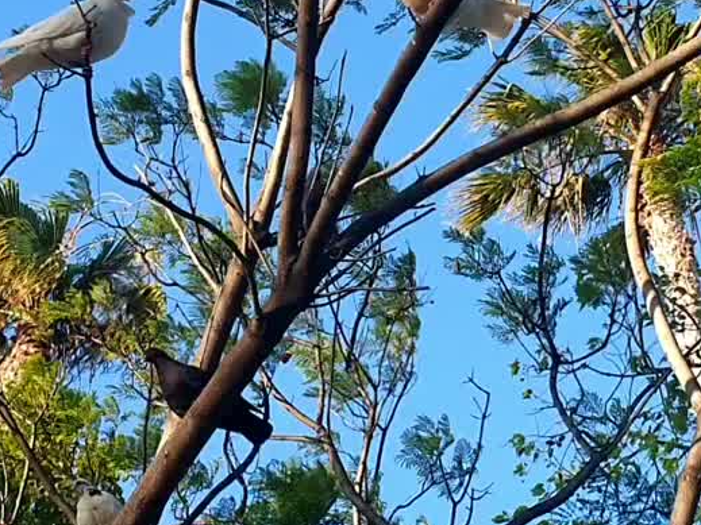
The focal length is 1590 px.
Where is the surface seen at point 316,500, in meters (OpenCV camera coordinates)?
(-0.12, 0.87, 5.85)

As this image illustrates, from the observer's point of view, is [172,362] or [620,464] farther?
[620,464]

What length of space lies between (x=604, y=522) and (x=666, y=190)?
165 cm

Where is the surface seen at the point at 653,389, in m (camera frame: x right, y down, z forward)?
(1.21, 0.51, 6.42)

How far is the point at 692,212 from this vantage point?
6.05 metres

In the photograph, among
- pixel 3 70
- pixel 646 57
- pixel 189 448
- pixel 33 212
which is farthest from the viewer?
pixel 33 212

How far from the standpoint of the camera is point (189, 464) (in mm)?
3934

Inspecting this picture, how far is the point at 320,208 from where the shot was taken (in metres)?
4.00

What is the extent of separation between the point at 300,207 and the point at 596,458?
109 inches

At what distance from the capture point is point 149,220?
241 inches

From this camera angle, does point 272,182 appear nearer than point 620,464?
Yes

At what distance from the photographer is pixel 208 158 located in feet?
14.6

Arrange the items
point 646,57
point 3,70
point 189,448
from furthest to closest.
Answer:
point 646,57, point 3,70, point 189,448

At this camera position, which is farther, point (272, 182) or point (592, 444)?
point (592, 444)

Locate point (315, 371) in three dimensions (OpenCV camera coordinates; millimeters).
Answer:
(-150, 463, 6753)

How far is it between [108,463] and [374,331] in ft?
4.41

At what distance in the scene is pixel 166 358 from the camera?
165 inches

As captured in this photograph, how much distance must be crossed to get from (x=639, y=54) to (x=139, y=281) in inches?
148

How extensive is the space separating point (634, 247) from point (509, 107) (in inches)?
67.1

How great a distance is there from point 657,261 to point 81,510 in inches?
143

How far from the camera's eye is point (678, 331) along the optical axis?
6.66m

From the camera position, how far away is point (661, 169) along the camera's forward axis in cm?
526

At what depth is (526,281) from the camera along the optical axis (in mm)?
6753
